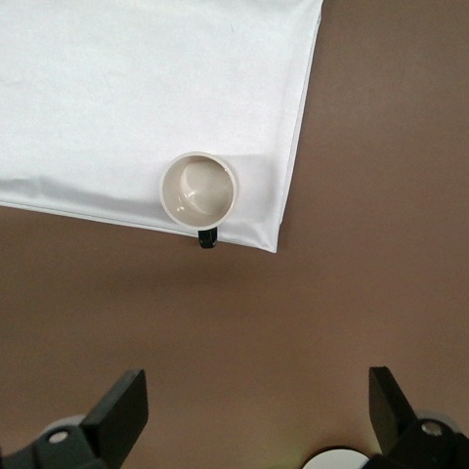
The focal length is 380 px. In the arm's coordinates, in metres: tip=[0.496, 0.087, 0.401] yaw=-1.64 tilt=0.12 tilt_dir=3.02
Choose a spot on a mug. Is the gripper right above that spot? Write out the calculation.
Mug: pixel (197, 185)
Where the gripper would land: (274, 213)
Gap right in the image ~ -0.108 m
Gap up in the image ~ 0.042 m
Image right, in the arm's axes = (cos(yaw), sin(yaw)) = (cos(-1.64), sin(-1.64)) = (-0.069, -0.998)
Image up, in the arm's axes = (-sin(yaw), cos(yaw)) = (0.998, -0.069)
Move = gap right * image right + gap up * image up = -0.108 * (-0.069, -0.998) + 0.042 * (0.998, -0.069) = (0.049, 0.105) m
New position = tip + move = (0.496, 0.087) + (0.049, 0.105) = (0.545, 0.192) m
Distance to move = sqrt(0.049**2 + 0.105**2) = 0.116 m
Lined up (within 0.02 m)? 0.116 >= 0.02, so no
